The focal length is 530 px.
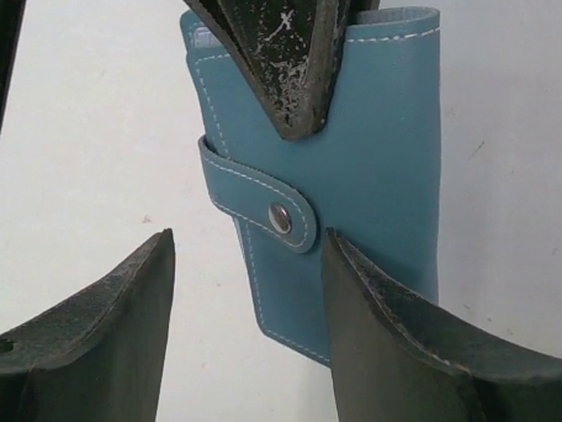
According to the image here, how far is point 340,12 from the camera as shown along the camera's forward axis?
0.11 m

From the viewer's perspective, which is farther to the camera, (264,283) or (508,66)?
(508,66)

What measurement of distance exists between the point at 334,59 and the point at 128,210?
0.20m

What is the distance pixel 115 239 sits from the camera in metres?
0.29

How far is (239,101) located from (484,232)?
0.756ft

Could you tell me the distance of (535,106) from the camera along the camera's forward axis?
33.6 cm

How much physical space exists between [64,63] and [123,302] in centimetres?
23.9

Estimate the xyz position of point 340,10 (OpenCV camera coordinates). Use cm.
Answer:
(1.3, -4.3, 11.3)

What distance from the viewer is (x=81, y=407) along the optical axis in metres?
0.07

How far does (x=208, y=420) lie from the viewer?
0.30 metres

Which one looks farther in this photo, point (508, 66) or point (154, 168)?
point (508, 66)

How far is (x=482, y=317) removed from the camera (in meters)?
0.33

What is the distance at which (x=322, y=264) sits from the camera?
15.6 centimetres

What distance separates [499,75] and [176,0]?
0.20m

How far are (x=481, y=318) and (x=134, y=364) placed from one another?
0.28 meters

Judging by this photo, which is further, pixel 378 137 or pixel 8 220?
pixel 8 220

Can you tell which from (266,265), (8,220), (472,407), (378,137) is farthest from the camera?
(8,220)

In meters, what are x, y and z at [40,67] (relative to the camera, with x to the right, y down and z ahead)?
(-0.136, -0.081, 0.287)

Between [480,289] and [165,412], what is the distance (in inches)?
7.78

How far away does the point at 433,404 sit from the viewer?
2.49 inches

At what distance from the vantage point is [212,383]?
0.30 m

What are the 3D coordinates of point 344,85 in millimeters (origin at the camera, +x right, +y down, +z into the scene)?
(15, -30, 126)

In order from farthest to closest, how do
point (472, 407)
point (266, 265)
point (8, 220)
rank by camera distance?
point (8, 220)
point (266, 265)
point (472, 407)
